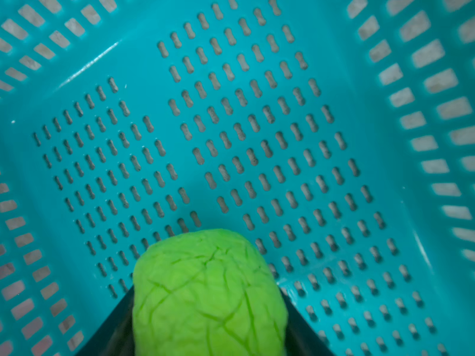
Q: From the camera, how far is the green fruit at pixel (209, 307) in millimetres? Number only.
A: 61
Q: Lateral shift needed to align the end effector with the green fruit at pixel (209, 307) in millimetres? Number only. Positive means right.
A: -1
